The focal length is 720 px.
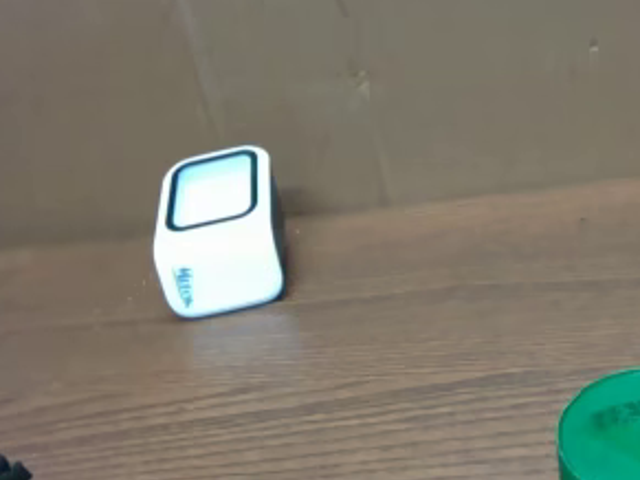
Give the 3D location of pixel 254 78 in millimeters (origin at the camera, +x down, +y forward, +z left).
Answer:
(-142, 636, 56)

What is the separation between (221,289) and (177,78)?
0.226 meters

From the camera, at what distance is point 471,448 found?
13.85 inches

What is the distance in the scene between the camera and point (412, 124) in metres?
0.611

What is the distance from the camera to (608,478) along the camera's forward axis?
20.7 cm

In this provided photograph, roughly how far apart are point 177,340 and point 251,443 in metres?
0.146

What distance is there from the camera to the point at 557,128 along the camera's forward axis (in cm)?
57.6

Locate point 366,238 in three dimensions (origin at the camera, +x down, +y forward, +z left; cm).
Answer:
(-0.1, 60.0, -4.0)

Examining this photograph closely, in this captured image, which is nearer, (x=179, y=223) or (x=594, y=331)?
(x=594, y=331)

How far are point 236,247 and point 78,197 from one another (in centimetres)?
29.9

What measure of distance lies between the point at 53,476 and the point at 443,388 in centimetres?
22.7

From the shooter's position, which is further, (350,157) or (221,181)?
(350,157)

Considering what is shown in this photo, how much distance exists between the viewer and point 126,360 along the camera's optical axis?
0.520m

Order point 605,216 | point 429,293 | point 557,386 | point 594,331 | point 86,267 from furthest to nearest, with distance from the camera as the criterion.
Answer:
1. point 86,267
2. point 605,216
3. point 429,293
4. point 594,331
5. point 557,386

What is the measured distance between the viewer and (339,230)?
0.627m

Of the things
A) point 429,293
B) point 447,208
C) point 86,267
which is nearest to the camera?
point 429,293

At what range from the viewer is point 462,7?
555 millimetres

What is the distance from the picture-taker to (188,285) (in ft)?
1.756

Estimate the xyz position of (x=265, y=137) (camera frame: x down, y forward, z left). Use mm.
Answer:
(-93, 659, 48)

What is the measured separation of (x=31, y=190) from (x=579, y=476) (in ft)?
2.236

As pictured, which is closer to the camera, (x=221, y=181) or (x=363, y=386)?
(x=363, y=386)

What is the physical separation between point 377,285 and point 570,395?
18.9 centimetres

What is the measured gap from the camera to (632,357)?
37.7cm
